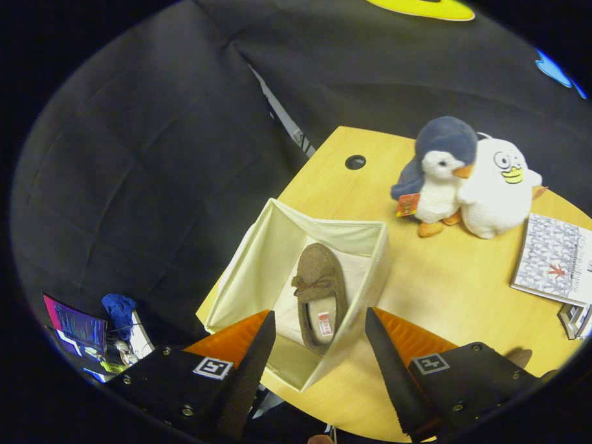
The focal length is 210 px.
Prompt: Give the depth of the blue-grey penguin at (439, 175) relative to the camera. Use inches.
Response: 9.3

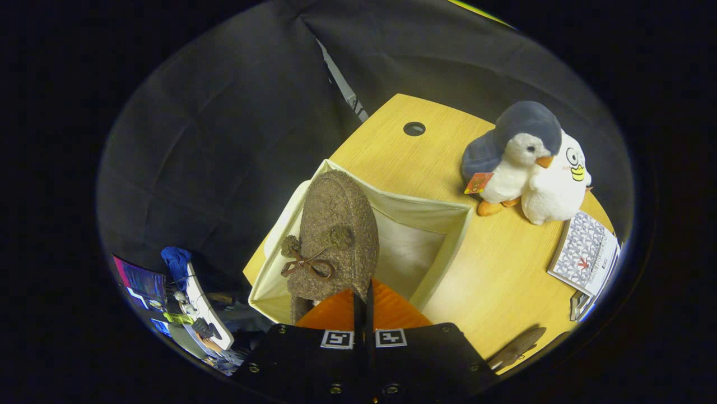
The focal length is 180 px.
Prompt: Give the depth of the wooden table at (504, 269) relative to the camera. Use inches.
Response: 9.8

